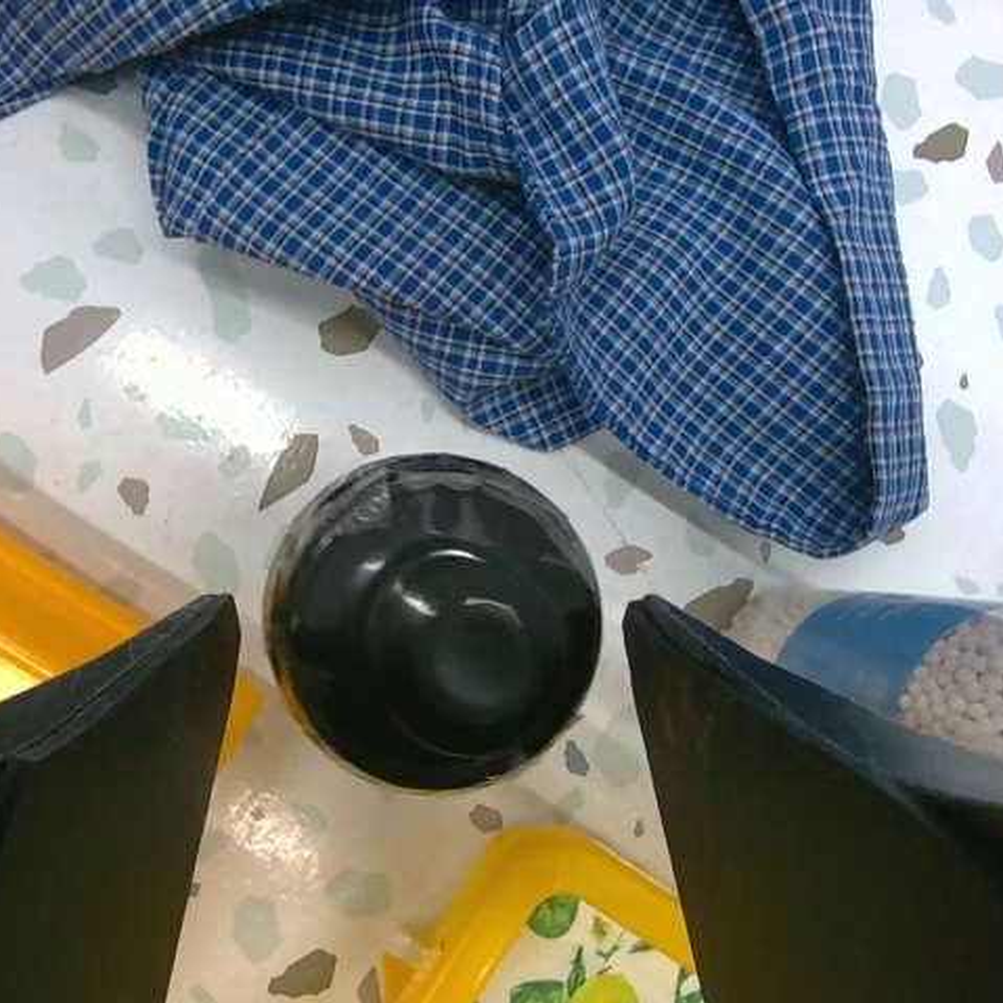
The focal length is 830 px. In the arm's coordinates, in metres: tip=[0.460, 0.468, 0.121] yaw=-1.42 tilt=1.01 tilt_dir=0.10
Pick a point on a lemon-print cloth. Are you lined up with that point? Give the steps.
Lemon-print cloth: at (574, 957)
Spot straight below the gripper: (427, 614)
Offset right in the picture: about 0.048 m
Offset up in the picture: about -0.093 m
Picture right, in the arm's axes = (cos(yaw), sin(yaw)) = (cos(-1.42), sin(-1.42)) = (0.150, -0.989)
Picture up, in the arm's axes = (-sin(yaw), cos(yaw)) = (0.989, 0.150)
Move = offset right * picture right + offset up * picture up = 0.048 * (0.150, -0.989) + (-0.093) * (0.989, 0.150) = (-0.085, -0.061) m
Target = tip + move = (0.460, 0.468) + (-0.085, -0.061) = (0.375, 0.407) m
Distance to move = sqrt((-0.085)^2 + (-0.061)^2) = 0.105 m
Lined up (within 0.02 m)? 0.105 >= 0.02, so no
